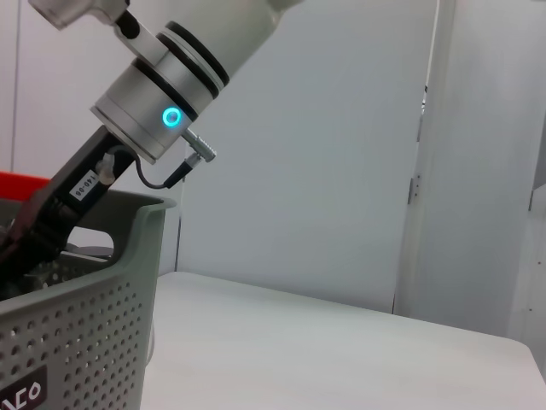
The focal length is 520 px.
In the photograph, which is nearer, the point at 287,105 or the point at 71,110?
the point at 71,110

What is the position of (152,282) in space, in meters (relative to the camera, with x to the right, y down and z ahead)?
(-0.087, 0.056, 0.390)

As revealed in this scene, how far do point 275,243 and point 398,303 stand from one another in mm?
235

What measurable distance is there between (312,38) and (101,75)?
355 mm

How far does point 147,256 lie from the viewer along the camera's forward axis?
14.70 inches

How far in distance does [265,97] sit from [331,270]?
317mm

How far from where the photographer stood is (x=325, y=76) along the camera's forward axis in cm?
86.2

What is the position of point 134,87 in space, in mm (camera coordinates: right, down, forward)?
(-87, -79, 341)

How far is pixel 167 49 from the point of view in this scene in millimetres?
341

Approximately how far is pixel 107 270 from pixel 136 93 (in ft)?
0.378

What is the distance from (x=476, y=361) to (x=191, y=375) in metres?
0.373

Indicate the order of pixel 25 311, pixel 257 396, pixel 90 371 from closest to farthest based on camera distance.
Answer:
pixel 25 311, pixel 90 371, pixel 257 396

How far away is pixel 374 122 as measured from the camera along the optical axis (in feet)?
2.785

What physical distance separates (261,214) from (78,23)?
42.7cm

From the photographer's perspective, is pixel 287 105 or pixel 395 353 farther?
pixel 287 105

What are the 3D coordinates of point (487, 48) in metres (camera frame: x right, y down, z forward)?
(0.359, -0.262, 0.859)

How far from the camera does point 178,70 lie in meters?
0.342

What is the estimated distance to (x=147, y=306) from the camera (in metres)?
0.389

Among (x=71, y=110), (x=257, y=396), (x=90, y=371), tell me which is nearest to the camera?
(x=90, y=371)

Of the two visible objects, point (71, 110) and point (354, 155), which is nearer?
point (71, 110)

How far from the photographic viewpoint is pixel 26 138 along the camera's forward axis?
1.913 feet

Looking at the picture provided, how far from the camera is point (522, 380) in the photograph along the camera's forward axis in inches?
24.81

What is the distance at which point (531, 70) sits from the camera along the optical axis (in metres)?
0.880
